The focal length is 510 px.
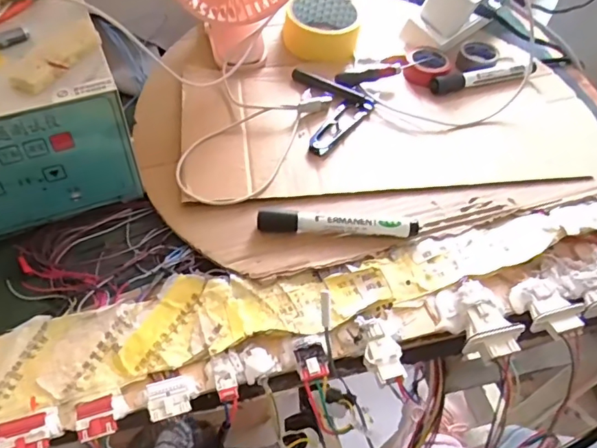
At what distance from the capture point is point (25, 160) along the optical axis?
1.249ft

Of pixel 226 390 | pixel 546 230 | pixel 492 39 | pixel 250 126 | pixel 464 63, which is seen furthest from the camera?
pixel 492 39

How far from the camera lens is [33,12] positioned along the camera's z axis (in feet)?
1.368

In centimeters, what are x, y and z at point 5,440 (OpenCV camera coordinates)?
(-19.0, 14.0, 32.3)

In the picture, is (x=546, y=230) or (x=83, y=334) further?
(x=546, y=230)

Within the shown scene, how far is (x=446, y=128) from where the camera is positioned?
1.719ft

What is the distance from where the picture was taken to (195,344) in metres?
0.368

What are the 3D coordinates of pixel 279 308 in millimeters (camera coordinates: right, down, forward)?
(-14, 65, 389)

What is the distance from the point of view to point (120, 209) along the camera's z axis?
18.24 inches

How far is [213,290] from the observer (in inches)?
15.46

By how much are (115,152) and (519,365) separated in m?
0.482

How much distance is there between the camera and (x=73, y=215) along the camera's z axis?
0.446 m

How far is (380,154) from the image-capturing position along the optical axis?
1.633ft

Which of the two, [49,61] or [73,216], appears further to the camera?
[73,216]

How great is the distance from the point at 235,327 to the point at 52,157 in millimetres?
195

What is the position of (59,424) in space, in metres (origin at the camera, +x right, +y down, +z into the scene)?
(-0.160, 0.134, 0.334)

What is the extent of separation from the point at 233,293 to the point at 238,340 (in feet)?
0.139

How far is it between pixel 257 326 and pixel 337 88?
0.941 ft

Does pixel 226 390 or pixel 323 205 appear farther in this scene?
pixel 323 205

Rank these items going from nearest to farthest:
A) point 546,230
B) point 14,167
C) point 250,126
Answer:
1. point 14,167
2. point 546,230
3. point 250,126

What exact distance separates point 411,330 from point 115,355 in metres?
0.219

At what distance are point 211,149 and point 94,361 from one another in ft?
0.726

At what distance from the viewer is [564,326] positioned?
0.386 meters
